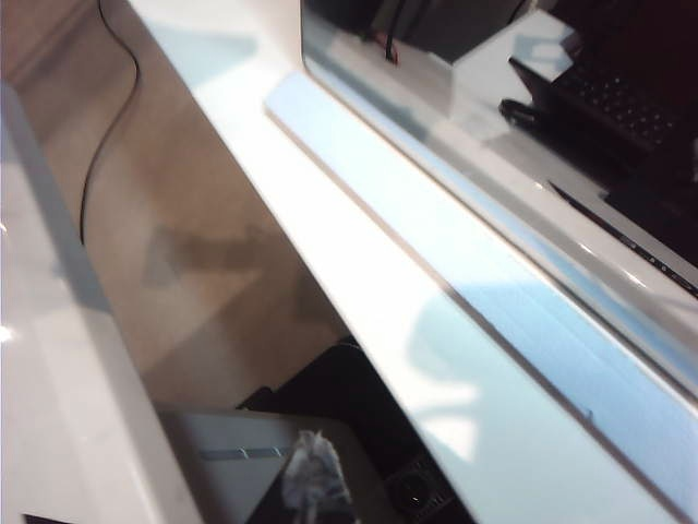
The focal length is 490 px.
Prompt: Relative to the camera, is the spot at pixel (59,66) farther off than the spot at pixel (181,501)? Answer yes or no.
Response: yes

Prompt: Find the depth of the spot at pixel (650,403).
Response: 4.6 inches

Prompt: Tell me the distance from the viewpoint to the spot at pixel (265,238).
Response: 46.9 inches

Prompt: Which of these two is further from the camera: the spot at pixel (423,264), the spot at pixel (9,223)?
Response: the spot at pixel (9,223)

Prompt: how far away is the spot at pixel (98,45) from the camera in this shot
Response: 62.8 inches

